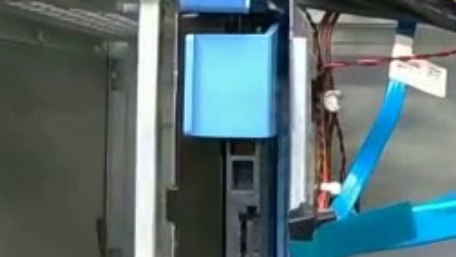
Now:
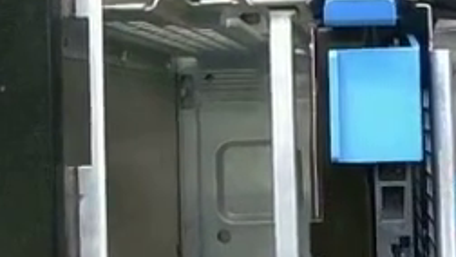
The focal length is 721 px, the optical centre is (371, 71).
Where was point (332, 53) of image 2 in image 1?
[189, 37]
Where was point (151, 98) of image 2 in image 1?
[74, 78]
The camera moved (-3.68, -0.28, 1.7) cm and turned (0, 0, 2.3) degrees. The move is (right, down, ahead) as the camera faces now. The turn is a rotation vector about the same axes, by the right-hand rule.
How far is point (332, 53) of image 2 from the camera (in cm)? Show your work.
Match in image 1: (189, 37)
Lens distortion: small
With the camera's turn undone = (189, 37) rotated by (0, 0, -2.3) degrees = (188, 44)
Shift in x = 188 - 332 = -144 px
Pixels from centre = 188 - 371 = -183 px
Depth = (focal length × move right - pixels from centre × move ahead) / shift = (721 × (-3.68) - (-183) × 1.7) / (-144) = (-2653.28 - (-311.1)) / (-144) = -2342.18 / (-144) = 16.3 cm
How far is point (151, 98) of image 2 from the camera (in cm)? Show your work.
Match in image 1: (74, 78)
Lens distortion: small
With the camera's turn undone = (74, 78) rotated by (0, 0, -2.3) degrees = (75, 90)
Shift in x = 75 - 151 = -76 px
Pixels from centre = 75 - 371 = -296 px
Depth = (focal length × move right - pixels from centre × move ahead) / shift = (721 × (-3.68) - (-296) × 1.7) / (-76) = (-2653.28 - (-503.2)) / (-76) = -2150.08 / (-76) = 28.3 cm
